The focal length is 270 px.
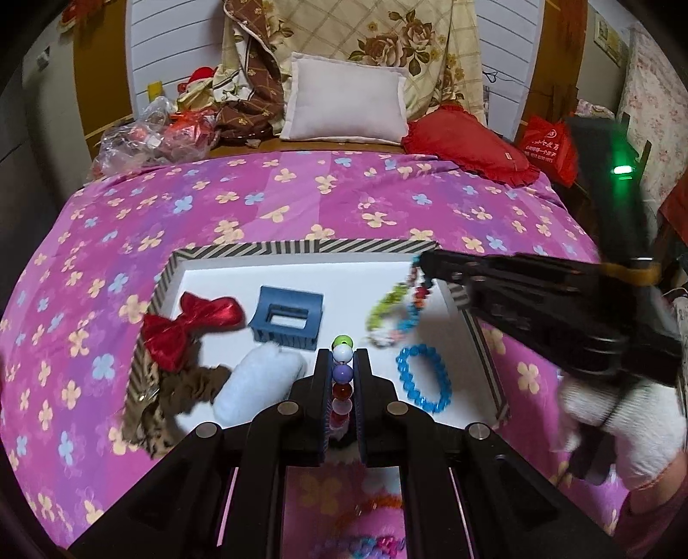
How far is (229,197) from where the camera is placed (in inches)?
16.63

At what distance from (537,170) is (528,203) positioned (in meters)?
0.221

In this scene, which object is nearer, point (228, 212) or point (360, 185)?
point (228, 212)

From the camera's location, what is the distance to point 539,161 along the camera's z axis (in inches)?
32.99

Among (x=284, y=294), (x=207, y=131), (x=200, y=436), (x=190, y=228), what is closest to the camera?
(x=200, y=436)

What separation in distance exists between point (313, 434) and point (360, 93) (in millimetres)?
920

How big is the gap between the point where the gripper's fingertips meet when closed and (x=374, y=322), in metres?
0.144

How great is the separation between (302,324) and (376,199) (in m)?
0.273

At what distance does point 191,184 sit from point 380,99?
0.645 m

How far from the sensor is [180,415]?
18.8 centimetres

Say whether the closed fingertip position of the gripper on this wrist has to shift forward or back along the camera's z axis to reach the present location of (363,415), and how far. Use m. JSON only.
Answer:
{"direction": "back", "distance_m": 0.053}

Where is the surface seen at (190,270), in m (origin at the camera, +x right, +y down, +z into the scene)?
(-0.197, -0.023, 0.298)

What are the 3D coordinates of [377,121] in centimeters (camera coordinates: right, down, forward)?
(10.4, -52.2, 70.6)

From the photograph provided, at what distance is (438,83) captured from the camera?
2.309ft

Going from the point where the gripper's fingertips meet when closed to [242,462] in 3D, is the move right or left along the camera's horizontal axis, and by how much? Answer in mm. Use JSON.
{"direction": "left", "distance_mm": 26}

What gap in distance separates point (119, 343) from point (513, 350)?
46.7cm

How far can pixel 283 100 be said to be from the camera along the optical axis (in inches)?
26.94

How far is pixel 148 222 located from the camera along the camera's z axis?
371 millimetres

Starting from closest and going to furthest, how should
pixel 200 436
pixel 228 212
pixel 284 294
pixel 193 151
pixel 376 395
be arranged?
pixel 200 436 < pixel 376 395 < pixel 284 294 < pixel 228 212 < pixel 193 151

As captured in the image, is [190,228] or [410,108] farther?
[410,108]

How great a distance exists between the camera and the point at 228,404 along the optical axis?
0.571 feet

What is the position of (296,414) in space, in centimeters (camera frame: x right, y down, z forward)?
(-1.5, 3.9, 7.4)

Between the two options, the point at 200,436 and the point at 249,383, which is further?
the point at 249,383

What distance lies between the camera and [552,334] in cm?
7.5

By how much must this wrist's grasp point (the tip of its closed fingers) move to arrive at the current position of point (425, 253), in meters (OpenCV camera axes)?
(0.058, -0.060, 0.050)

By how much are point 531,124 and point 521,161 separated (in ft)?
2.145

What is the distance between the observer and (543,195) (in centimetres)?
56.1
